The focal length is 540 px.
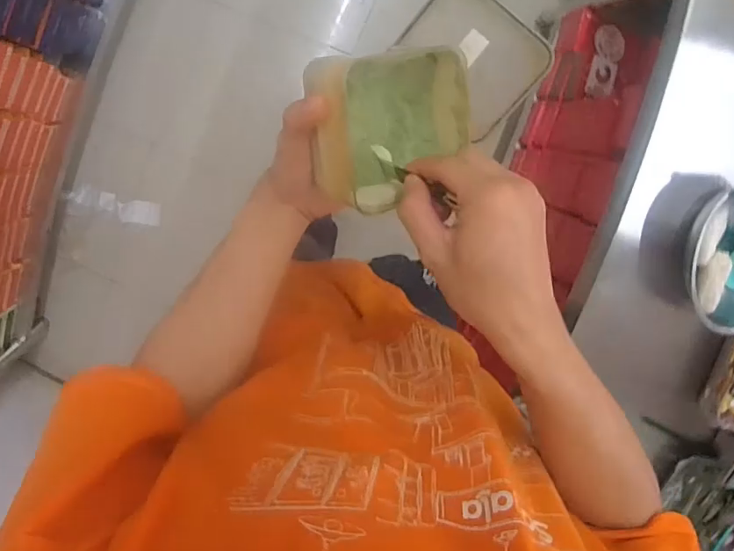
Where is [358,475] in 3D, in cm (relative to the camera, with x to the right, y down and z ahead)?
(-0.5, 11.0, 28.1)

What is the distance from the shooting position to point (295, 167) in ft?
1.182

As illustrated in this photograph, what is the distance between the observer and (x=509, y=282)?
0.281 metres

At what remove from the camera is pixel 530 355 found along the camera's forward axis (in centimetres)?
29.7

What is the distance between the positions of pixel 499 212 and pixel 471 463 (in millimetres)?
149

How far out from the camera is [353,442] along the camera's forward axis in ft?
1.042

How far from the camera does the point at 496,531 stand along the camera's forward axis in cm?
25.9

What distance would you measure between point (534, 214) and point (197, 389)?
26.9 cm

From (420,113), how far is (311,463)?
24.9 centimetres

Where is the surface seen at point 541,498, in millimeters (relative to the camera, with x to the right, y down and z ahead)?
(107, 144, 307)

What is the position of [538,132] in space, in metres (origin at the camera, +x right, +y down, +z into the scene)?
(0.389, -0.316, 1.142)

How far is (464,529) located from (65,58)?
1.159m

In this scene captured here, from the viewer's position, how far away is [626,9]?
1.060 m

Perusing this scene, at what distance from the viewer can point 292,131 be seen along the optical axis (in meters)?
0.338

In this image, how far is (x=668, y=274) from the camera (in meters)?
0.692

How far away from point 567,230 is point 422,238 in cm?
73.5

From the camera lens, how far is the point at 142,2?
1.153 meters

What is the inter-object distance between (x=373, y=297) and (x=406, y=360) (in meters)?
0.137
